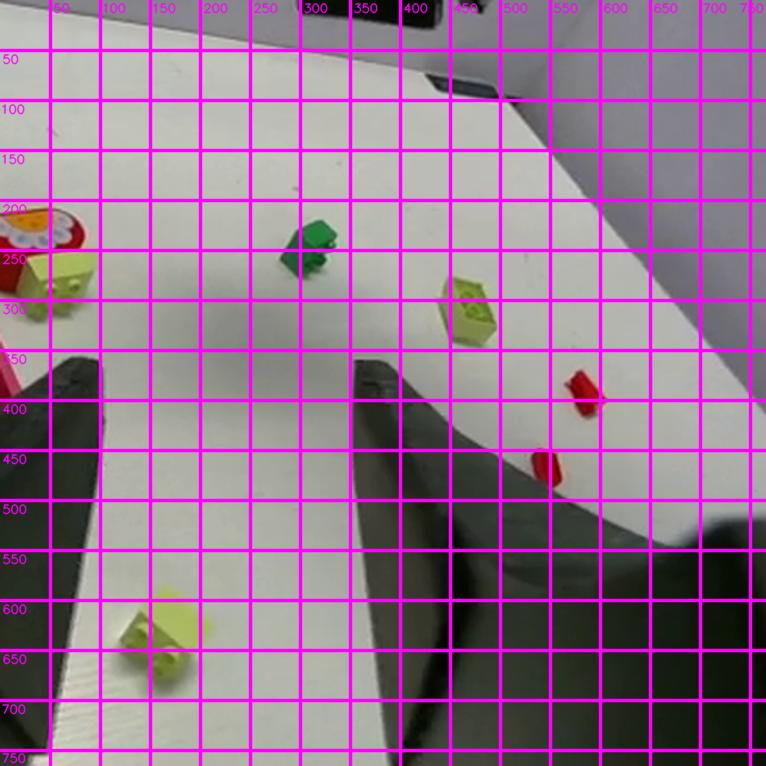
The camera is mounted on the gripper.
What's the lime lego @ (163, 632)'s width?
1.3 in

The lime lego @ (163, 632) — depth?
16.4 in

